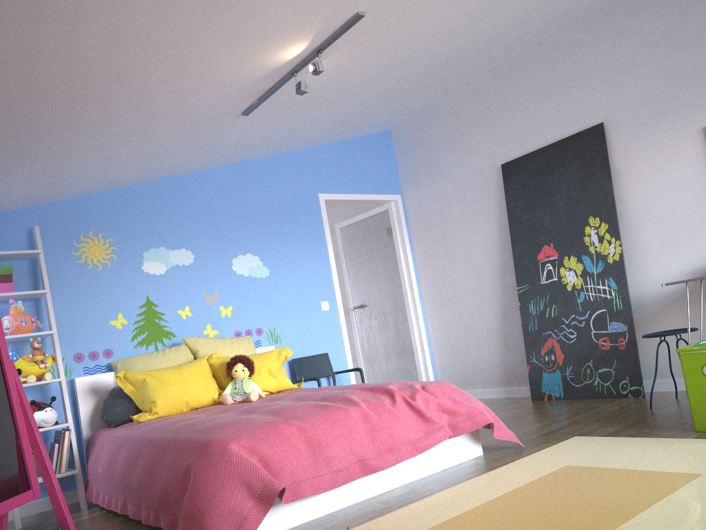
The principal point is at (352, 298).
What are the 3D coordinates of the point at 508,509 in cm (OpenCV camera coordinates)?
(59, 80, 231)

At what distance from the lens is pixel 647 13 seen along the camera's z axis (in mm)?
4229

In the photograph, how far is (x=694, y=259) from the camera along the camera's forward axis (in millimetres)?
4139

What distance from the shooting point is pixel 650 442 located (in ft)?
9.69

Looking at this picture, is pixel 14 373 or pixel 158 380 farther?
pixel 158 380

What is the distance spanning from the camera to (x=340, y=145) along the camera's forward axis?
592 centimetres

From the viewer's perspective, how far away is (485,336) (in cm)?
562

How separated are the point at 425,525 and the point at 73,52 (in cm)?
219

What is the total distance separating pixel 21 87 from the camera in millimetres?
2382

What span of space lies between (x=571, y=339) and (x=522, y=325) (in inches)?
18.4

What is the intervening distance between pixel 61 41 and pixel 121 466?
2.12 metres

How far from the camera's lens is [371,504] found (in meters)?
2.74

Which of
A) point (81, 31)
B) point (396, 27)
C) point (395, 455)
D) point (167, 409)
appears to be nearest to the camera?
point (81, 31)

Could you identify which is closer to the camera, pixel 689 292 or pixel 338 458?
pixel 338 458

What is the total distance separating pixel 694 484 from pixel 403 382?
5.04ft

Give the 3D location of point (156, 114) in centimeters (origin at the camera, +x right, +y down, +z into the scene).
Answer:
(-105, -98, 325)

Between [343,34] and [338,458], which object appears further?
[343,34]

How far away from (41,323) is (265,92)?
7.06ft

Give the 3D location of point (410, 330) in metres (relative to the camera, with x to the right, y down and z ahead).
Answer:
(0.59, 0.32, 6.23)

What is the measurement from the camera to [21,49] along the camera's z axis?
6.88 feet

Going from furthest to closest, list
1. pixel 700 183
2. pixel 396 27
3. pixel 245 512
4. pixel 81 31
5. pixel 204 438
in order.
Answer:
pixel 700 183, pixel 396 27, pixel 204 438, pixel 245 512, pixel 81 31

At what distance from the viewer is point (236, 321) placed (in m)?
4.95

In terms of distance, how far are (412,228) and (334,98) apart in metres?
2.23
